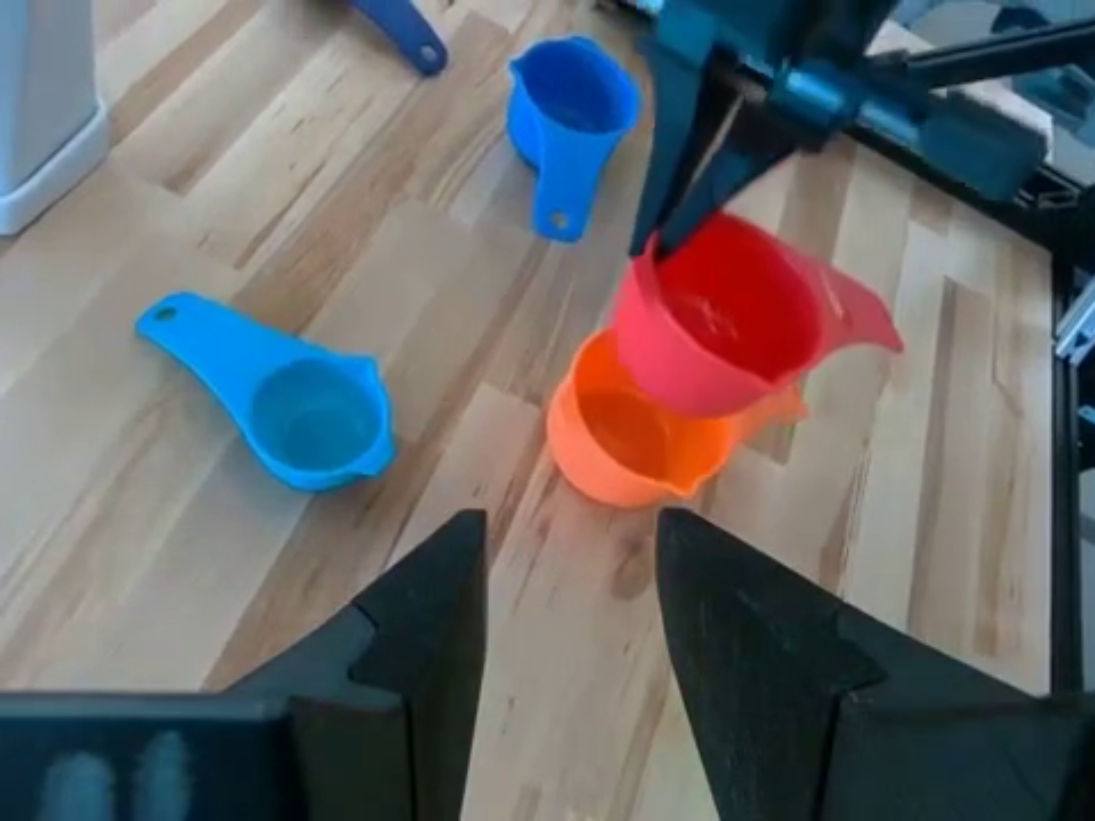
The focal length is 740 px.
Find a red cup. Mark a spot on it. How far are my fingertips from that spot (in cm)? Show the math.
Where the fingertips would meet: pixel (582, 546), depth ≈ 11.0 cm
Red cup: pixel (733, 311), depth ≈ 31.0 cm
Forward = object depth − fingertip depth = 31.0 − 11.0 = 20.0 cm
Right of the fingertips ≈ 8.2 cm
Down from the fingertips ≈ -6.3 cm
Total distance = √(forward² + right² + down²) = √(20.0² + 8.2² + (-6.3)²) = 22.5 cm
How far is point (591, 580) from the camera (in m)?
0.358
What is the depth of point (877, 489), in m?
0.433
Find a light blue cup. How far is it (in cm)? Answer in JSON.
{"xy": [304, 395], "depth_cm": 34.0}
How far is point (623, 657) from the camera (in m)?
0.346
